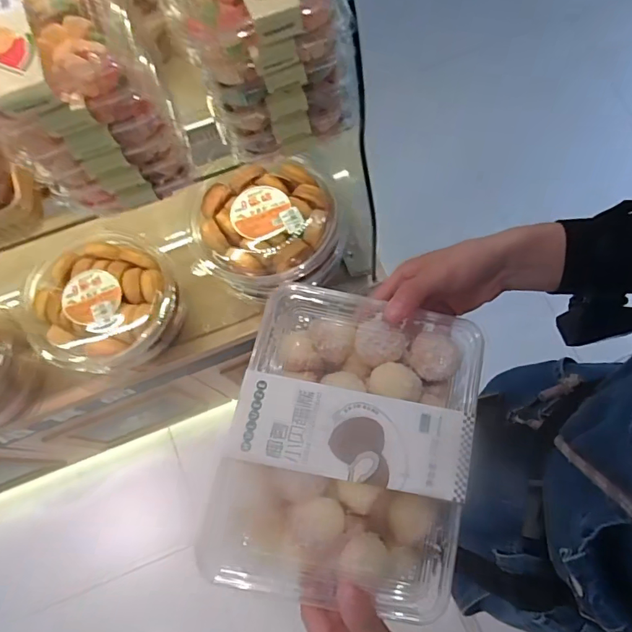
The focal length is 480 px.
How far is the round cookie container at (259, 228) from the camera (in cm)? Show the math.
Edge pixels: (193, 235), (345, 235)
True size ≈ 25.7 cm
Size in pixels = 345 - 193 = 152 px
Depth = focal length × true size / size in pixels = 480 × 25.7 / 152 = 81.2 cm
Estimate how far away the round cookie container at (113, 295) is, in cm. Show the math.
Edge pixels: (23, 305), (184, 305)
True size ≈ 28.1 cm
Size in pixels = 184 - 23 = 161 px
Depth = focal length × true size / size in pixels = 480 × 28.1 / 161 = 83.8 cm
